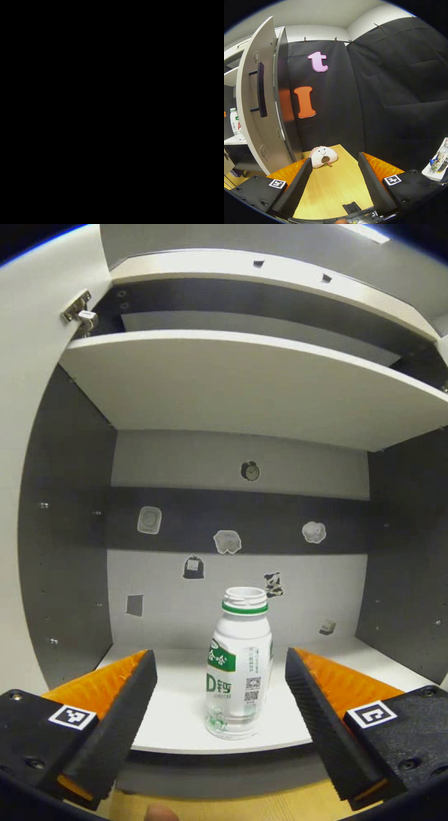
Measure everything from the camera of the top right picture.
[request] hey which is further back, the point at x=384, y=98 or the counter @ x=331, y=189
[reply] The point at x=384, y=98.
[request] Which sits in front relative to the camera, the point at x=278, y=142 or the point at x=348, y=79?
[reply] The point at x=278, y=142.
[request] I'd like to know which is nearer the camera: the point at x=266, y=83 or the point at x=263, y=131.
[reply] The point at x=263, y=131.
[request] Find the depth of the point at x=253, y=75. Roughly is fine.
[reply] About 188 millimeters.
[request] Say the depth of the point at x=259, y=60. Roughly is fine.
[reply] About 216 millimeters.
